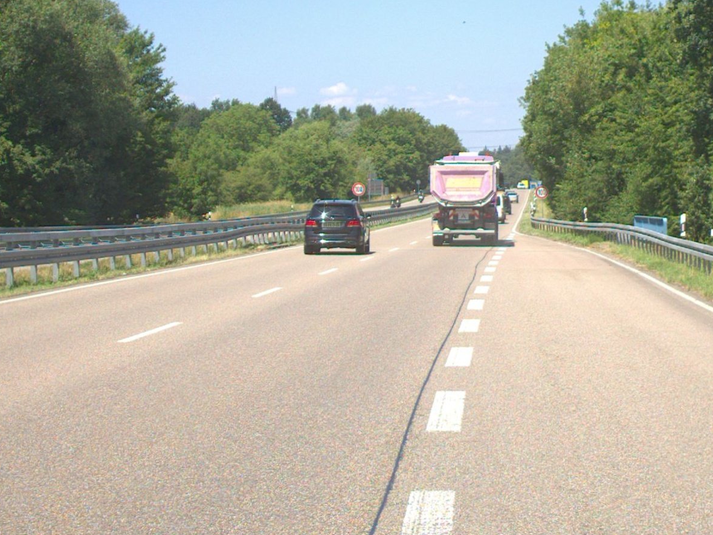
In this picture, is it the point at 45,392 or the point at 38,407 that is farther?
the point at 45,392

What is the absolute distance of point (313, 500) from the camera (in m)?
10.8

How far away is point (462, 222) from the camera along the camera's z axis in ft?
257

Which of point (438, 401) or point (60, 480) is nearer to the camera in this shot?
point (60, 480)

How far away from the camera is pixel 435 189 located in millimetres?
78303

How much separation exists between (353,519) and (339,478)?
150 cm

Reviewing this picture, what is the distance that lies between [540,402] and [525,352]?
567 cm

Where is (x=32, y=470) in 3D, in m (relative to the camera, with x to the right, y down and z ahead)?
(-1.85, 1.15, 11.98)

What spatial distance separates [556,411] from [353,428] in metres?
1.92

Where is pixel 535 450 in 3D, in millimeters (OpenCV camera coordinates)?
(1131, 1145, 13049)

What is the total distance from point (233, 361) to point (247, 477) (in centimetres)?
858

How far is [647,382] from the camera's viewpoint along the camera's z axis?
1819 centimetres

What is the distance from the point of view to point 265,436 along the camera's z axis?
13734mm

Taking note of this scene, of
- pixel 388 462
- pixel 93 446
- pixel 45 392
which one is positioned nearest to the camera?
pixel 388 462

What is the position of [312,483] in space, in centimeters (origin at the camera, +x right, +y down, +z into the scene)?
(-25, 118, 1146)

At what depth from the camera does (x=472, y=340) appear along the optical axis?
23.8m

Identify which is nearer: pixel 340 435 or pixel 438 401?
pixel 340 435

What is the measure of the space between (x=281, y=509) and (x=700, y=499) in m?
2.22

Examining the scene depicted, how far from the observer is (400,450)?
13.0m

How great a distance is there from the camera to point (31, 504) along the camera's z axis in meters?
10.7

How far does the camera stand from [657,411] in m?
15.4

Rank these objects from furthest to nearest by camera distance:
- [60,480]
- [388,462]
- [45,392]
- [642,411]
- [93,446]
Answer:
[45,392], [642,411], [93,446], [388,462], [60,480]

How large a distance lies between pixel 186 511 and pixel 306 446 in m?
2.83
